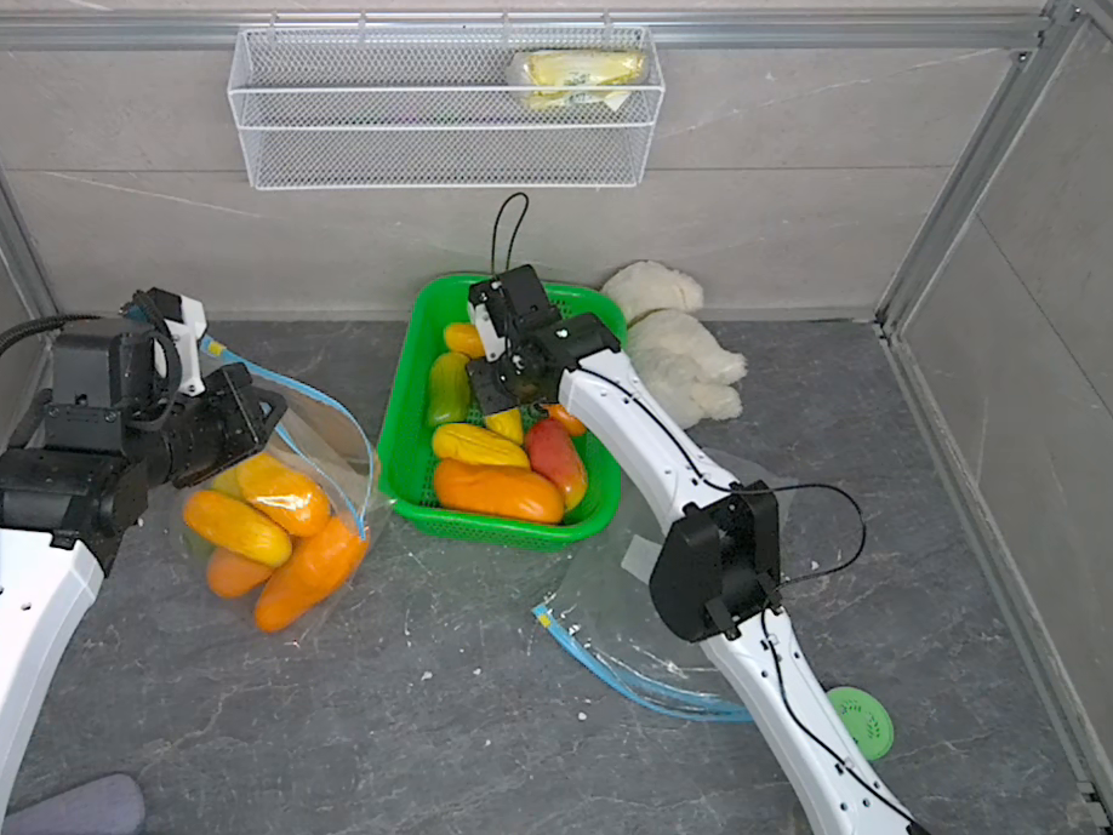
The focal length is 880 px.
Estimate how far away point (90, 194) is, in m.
1.114
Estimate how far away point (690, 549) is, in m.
0.689
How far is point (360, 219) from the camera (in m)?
1.148
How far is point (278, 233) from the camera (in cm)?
116.7
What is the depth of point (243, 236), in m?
1.164
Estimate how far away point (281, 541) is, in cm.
88.0
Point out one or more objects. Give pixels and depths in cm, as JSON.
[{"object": "yellow sponge in wire basket", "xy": [551, 76], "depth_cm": 86.9}]
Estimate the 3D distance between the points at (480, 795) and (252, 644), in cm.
28.0
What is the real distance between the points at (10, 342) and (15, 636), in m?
0.219
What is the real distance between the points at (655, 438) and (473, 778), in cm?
37.6
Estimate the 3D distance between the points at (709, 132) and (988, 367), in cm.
44.9
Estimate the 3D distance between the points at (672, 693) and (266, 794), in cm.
40.3
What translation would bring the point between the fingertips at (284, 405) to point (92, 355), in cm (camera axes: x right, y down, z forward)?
-8.3, -3.4, -21.2
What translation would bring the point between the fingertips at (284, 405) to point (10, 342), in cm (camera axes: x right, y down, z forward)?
-15.7, -4.4, -16.4
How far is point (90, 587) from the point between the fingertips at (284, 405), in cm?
27.9
